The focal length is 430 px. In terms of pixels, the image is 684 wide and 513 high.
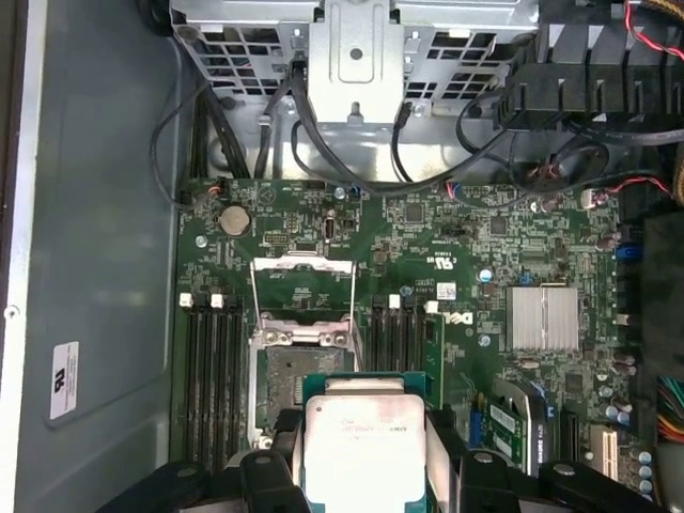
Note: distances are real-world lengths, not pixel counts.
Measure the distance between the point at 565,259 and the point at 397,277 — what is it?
0.383 ft

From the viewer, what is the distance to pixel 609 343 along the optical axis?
28.6cm

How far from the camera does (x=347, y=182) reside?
0.29 m

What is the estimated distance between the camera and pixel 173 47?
0.924ft

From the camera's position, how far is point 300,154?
0.31 metres

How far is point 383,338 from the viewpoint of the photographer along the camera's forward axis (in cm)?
28.3

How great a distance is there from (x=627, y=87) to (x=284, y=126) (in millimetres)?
213

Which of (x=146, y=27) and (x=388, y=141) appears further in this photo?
(x=388, y=141)

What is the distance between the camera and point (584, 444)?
0.28 metres

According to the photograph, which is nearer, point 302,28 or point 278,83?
point 302,28

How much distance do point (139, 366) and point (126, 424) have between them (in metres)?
0.03

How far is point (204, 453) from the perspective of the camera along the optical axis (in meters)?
0.28

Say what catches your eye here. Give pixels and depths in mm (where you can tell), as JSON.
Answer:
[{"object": "drive cage", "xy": [358, 64], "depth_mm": 215}, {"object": "ribbed silver heatsink", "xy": [544, 319], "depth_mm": 278}, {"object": "cpu cover", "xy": [304, 263]}]

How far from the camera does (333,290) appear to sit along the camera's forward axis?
0.950 feet

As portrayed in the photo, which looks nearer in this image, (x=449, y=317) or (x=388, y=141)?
(x=449, y=317)

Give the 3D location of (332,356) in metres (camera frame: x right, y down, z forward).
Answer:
(-0.004, 0.063, 0.283)

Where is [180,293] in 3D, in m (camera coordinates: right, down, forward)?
(-0.109, 0.022, 0.290)

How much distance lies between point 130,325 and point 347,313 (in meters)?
0.13
